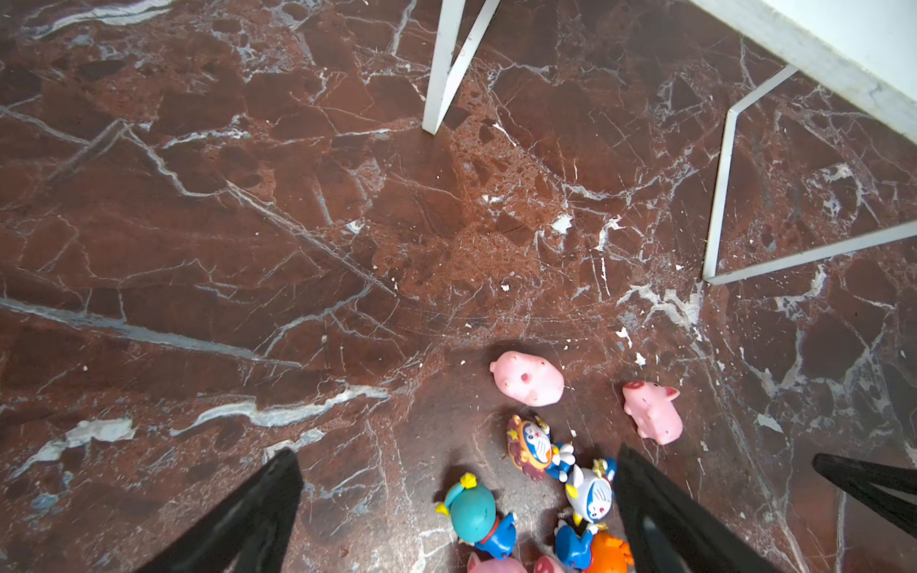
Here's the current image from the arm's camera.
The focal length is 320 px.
1. If the image were mirrored left to right before planning, on which side, left or right, would the pink pig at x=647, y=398 appear?
left
2. Suppose a sheet of paper hides the photo's right half. Would most of the orange-capped figurine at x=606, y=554 be hidden?
yes
3. Would lifting the pink pig straight up in the picture leave it on the right side of the image?
yes
4. If pixel rows were numbered from the bottom of the photo upward, which of the pink pig or the orange-capped figurine would sit on a lower-numbered row?
the orange-capped figurine
